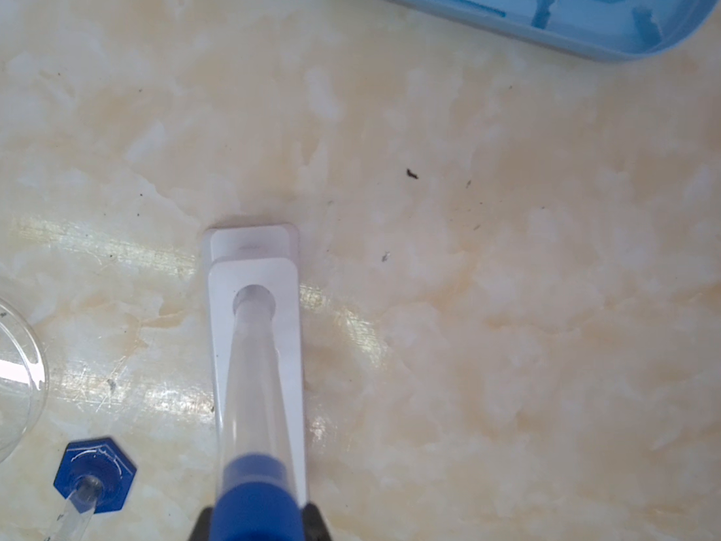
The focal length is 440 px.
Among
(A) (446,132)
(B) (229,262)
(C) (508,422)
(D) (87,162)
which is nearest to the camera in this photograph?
(B) (229,262)

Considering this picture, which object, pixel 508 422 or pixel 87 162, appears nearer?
pixel 87 162

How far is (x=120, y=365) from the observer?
207mm

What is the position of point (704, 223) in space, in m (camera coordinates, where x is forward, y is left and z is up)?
(0.278, -0.171, 0.022)

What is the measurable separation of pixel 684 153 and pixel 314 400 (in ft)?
0.725

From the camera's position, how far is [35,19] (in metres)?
0.174

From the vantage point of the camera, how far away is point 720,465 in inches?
12.13

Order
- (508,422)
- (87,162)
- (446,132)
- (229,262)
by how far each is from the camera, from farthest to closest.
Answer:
1. (508,422)
2. (446,132)
3. (87,162)
4. (229,262)

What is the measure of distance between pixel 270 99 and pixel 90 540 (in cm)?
24.4

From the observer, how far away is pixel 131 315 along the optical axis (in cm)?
20.5

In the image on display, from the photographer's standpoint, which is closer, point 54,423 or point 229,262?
point 229,262

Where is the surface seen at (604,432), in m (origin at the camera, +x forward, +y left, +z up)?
(0.285, -0.131, -0.085)

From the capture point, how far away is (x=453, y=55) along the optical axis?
0.752 feet

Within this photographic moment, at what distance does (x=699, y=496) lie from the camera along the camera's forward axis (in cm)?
30.8

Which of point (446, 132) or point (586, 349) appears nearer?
point (446, 132)

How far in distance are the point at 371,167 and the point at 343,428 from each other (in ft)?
0.429

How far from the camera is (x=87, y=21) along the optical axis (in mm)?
181

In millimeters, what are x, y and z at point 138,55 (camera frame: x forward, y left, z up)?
(189, 103, 94)

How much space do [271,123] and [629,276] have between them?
0.664 ft

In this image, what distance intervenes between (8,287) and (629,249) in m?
0.321

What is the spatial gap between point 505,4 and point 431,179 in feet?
0.254

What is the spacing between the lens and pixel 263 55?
205 mm

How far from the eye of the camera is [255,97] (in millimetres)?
207
